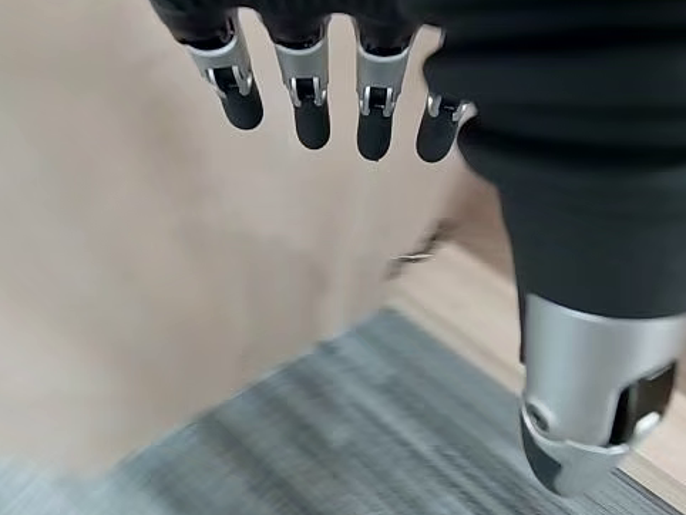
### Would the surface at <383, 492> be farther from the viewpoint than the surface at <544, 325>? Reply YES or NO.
YES

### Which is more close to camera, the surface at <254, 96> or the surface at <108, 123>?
the surface at <254, 96>

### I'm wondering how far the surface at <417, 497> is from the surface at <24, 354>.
~444 millimetres

